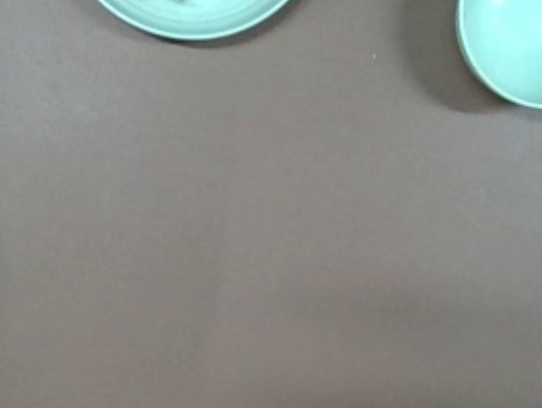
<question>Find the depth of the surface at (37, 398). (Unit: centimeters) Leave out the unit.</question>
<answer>60.5</answer>
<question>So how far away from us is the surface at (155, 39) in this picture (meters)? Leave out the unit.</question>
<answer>0.602</answer>
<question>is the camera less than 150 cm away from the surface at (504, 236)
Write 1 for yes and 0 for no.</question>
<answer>1</answer>
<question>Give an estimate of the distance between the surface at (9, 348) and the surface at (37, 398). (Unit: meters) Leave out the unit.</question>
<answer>0.047</answer>
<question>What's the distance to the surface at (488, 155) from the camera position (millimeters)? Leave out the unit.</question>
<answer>629</answer>
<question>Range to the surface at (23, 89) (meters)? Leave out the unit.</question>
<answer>0.595</answer>
